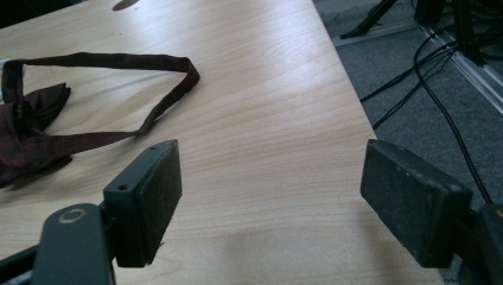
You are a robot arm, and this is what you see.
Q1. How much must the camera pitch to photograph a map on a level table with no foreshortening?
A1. 41°

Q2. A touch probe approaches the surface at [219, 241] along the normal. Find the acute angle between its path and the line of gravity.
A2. 0°

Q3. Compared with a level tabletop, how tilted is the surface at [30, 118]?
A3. 83°

